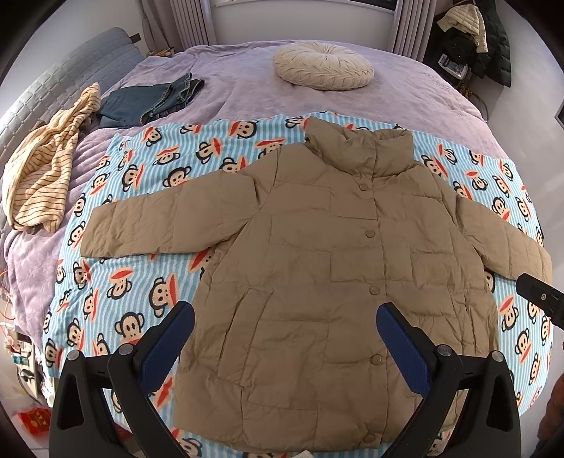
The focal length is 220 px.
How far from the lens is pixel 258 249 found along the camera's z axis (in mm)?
356

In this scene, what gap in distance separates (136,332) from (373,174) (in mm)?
566

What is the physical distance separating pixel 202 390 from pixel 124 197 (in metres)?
0.48

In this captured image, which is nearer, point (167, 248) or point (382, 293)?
point (382, 293)

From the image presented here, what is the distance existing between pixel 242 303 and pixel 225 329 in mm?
48

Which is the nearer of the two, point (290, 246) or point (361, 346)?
point (361, 346)

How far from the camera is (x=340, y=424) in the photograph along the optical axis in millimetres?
210

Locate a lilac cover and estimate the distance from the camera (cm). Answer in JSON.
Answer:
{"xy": [247, 88], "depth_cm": 62.5}

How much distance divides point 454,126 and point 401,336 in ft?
2.81

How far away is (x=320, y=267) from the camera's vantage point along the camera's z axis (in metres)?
0.33

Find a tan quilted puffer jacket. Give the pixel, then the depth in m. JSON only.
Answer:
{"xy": [317, 264], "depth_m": 0.336}

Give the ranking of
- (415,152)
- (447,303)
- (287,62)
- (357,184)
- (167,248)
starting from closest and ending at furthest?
(447,303), (167,248), (357,184), (415,152), (287,62)

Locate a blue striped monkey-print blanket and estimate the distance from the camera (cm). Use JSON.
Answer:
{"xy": [134, 282], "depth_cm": 35.8}

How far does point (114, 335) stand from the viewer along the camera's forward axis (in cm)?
30.0

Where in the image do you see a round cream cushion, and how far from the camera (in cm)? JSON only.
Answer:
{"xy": [323, 65], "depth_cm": 51.8}

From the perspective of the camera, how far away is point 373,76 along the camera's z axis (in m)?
0.59

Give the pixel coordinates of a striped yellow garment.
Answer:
(46, 166)

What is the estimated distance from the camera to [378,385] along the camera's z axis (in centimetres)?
23.1

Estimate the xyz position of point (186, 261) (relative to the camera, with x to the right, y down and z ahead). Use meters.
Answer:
(-0.182, 0.039, 0.378)

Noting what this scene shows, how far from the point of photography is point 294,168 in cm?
40.5

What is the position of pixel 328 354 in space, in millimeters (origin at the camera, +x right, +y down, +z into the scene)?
(60, 155, 263)

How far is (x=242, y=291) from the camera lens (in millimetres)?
324
